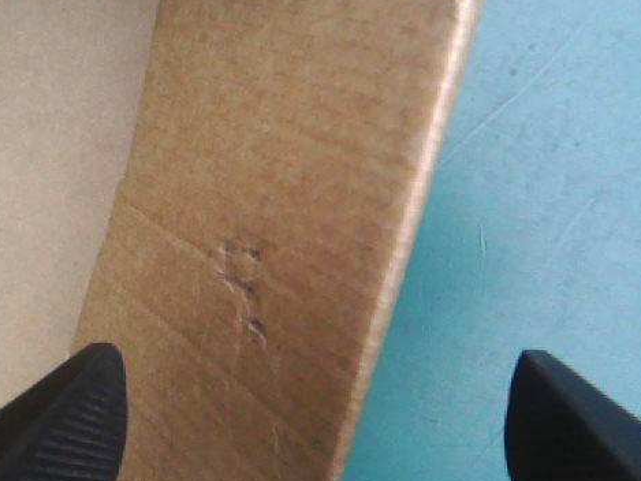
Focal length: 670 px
Query: distance from camera to the spot at (358, 295) in millimetres? Roughly is fine.
Result: 125 millimeters.
Query: I'd like the distance from the camera to the spot at (341, 436). Answer in millimetres. Roughly is fine.
Result: 127 millimeters.
Query: Given the spot at (450, 474) and the spot at (110, 401), return the one farther from the camera.
Result: The spot at (450, 474).
Query: What's the length of the vector from the spot at (498, 272) to the spot at (573, 283) in millimetres? Roughly is fine.
Result: 24 millimeters.
Query: Checking: how far is the spot at (110, 401) from the spot at (358, 295) in millimetres? Roughly is fine.
Result: 47 millimeters.
